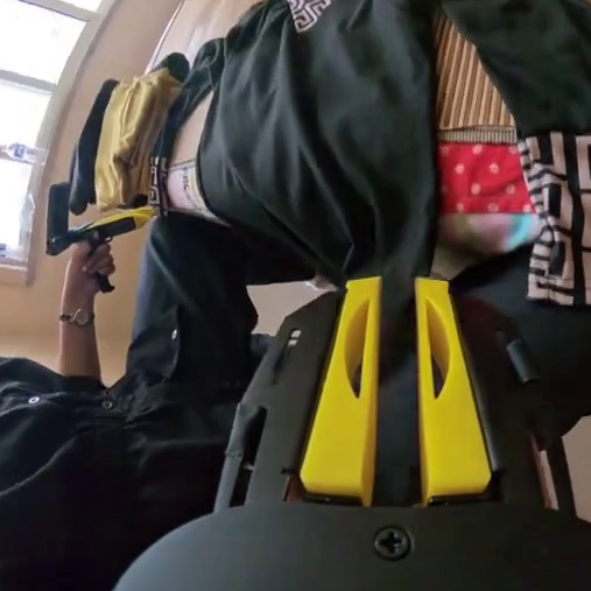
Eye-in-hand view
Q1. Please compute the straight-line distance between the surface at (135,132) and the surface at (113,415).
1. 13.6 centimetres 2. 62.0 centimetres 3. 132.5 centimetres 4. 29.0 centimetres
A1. 2.

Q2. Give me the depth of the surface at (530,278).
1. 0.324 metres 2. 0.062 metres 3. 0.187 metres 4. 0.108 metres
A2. 3.

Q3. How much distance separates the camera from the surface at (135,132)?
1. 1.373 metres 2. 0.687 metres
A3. 2.

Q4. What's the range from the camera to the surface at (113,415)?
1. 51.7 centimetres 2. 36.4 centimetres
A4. 2.

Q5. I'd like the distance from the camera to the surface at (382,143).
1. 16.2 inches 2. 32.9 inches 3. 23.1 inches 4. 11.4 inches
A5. 4.

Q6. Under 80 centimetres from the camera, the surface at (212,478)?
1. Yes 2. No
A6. 1.

